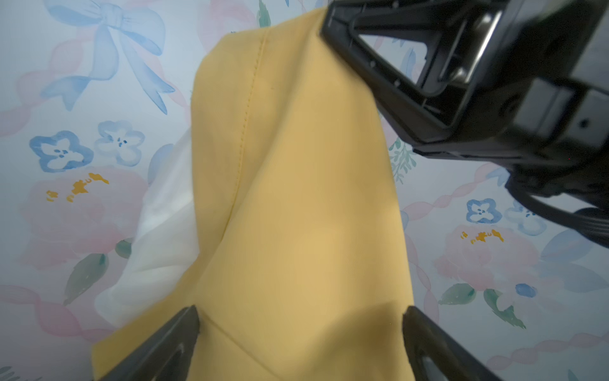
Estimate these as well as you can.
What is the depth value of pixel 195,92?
13.0 centimetres
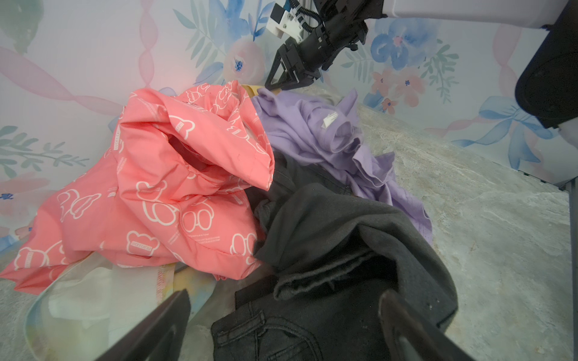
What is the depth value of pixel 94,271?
26.2 centimetres
